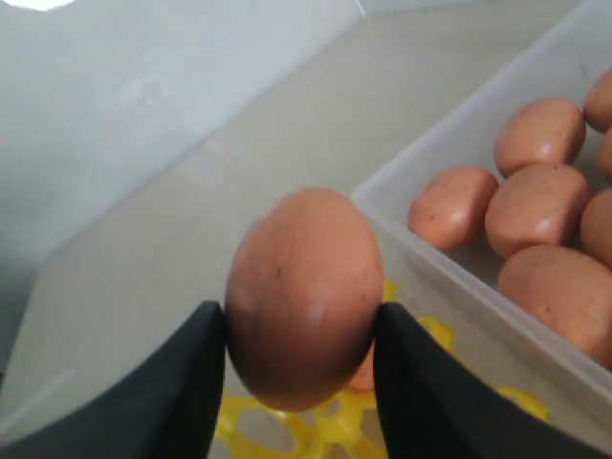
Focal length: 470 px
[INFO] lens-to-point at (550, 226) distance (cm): 22.0
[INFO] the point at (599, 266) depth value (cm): 19.0
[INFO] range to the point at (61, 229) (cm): 77.4
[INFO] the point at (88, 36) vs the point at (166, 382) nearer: point at (166, 382)
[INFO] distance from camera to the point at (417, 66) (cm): 54.7
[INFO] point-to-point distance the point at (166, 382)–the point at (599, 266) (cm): 17.8
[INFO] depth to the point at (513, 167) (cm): 26.5
